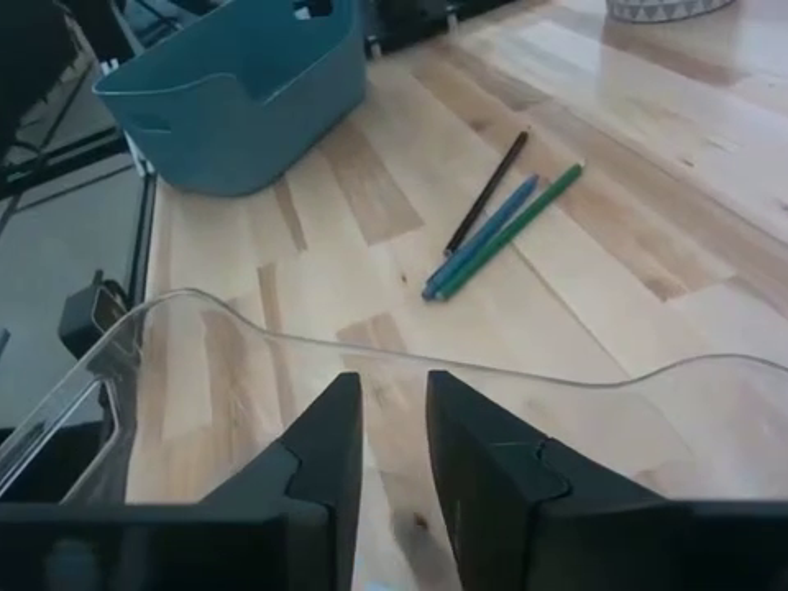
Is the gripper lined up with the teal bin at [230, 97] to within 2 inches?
no

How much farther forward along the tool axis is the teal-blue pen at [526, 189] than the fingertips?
Roughly 12.0 inches ahead of the tips.

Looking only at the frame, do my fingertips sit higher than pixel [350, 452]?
Yes.

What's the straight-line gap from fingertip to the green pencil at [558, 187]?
The green pencil is 12.9 inches away.

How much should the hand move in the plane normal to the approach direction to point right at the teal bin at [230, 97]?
Move 4.2 inches to the left and 2.2 inches up.

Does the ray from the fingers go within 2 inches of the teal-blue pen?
no

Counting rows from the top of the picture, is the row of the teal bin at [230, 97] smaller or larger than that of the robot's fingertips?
The row number is smaller for the teal bin at [230, 97].

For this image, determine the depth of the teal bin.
It's roughly 17.4 inches from the lens.

